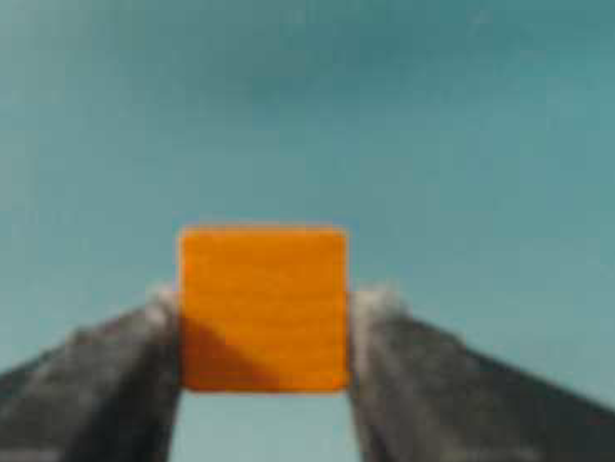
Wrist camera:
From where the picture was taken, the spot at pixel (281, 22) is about 289 millimetres away.
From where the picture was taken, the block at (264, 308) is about 152 millimetres away.
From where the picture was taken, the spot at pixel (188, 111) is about 288 millimetres away.
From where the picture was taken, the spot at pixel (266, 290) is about 152 millimetres away.
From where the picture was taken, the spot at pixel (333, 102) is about 289 millimetres away.
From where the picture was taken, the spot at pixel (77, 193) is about 287 millimetres away.
